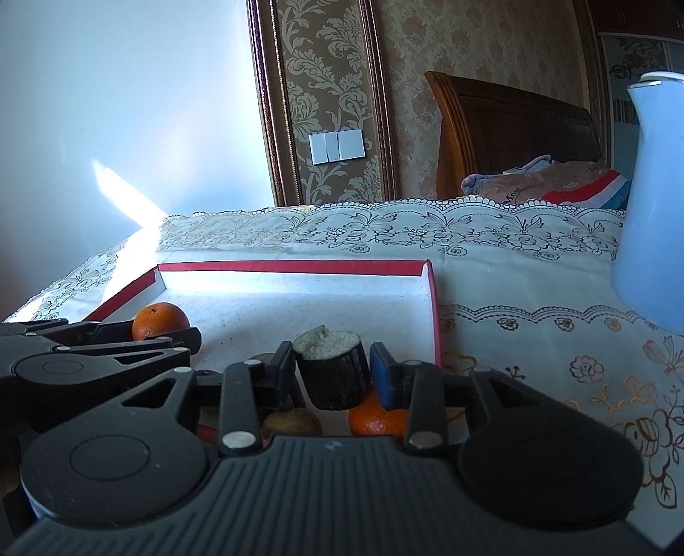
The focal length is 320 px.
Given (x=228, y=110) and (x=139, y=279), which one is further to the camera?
(x=228, y=110)

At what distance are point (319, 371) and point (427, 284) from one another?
173mm

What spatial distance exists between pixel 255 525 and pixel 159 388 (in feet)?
0.178

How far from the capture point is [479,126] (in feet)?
3.403

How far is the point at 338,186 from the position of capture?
95.1 centimetres

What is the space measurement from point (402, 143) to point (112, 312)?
1035 millimetres

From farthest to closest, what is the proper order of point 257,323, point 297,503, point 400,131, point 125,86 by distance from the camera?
point 400,131
point 125,86
point 257,323
point 297,503

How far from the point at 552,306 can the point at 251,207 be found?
828 millimetres

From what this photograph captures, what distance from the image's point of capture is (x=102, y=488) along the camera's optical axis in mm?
34

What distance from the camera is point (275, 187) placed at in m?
0.857

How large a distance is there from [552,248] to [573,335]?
0.624 ft

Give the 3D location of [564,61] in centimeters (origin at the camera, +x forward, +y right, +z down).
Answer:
(137.0, 157.9, -142.7)

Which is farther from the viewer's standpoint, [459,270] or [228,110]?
[228,110]

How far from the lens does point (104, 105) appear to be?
634mm

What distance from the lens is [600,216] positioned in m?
0.404

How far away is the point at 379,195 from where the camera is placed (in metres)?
1.025

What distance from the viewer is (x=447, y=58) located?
3.324ft

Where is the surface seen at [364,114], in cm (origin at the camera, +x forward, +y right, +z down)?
(90.6, 9.9, -48.7)

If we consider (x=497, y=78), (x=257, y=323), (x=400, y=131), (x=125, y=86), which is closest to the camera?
(x=257, y=323)

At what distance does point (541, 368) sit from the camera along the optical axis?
0.178 m

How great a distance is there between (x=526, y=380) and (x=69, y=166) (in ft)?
3.504

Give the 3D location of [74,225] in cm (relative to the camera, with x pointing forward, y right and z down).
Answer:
(70.5, -76.5, -13.5)

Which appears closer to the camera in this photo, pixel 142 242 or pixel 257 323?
pixel 257 323
